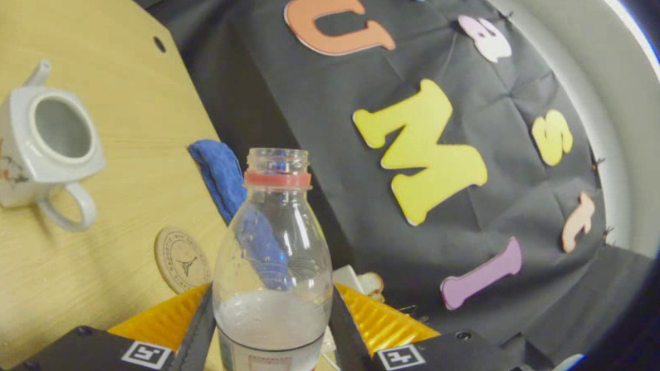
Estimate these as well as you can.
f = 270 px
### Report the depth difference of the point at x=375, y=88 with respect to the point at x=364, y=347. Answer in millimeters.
681

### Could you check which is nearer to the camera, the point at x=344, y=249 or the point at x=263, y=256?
point at x=263, y=256

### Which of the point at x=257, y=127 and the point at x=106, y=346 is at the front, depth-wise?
point at x=106, y=346

